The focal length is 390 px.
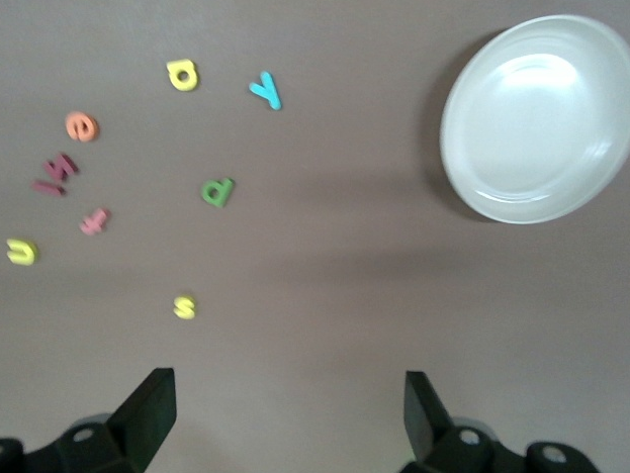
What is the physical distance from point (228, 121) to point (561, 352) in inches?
19.73

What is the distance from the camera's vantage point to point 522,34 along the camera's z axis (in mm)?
360

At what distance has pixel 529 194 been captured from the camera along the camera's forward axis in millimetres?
421

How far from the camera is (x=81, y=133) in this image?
0.38 m

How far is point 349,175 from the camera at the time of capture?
0.41m

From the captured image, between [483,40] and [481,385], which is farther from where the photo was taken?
[481,385]

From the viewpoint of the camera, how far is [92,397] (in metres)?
0.50

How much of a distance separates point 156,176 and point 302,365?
0.28 m

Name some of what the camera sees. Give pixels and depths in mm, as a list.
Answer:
- beige plate (539,118): 397 mm

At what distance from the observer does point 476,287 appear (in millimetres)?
467

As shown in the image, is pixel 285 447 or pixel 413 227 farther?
pixel 285 447

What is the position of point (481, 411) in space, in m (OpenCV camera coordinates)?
(0.230, 0.242, 0.533)

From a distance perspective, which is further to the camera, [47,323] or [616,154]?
[47,323]

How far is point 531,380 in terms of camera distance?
517mm

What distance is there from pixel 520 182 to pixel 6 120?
1.734ft

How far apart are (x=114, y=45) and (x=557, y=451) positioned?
0.43 meters

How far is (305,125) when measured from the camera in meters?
0.40

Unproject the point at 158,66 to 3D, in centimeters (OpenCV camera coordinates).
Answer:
(-14.9, -16.3, 37.2)
